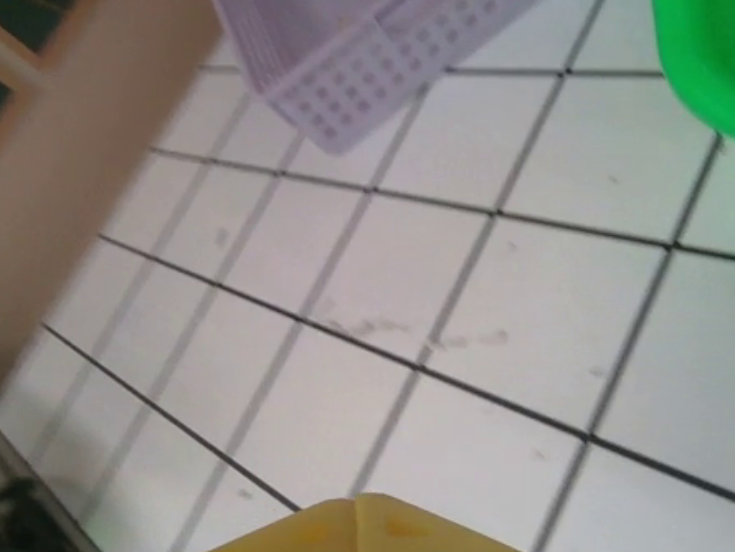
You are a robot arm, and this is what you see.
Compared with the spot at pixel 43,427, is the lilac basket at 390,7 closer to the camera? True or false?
true
